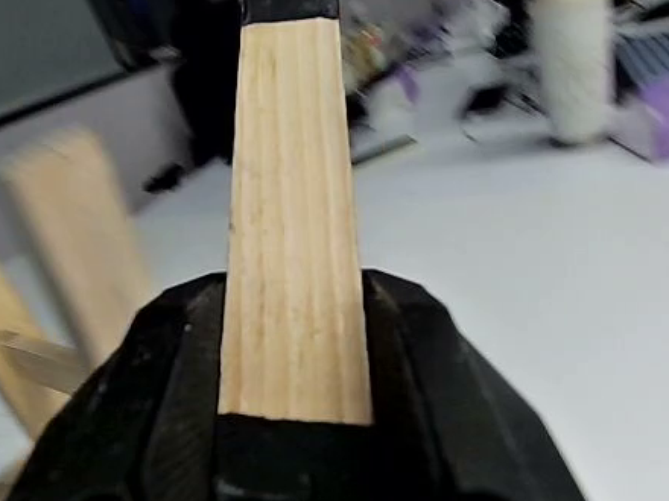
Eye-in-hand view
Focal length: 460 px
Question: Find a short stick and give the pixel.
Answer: <288, 169>

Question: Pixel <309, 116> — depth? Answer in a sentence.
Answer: The camera is separated from pixel <309, 116> by 11.1 cm.

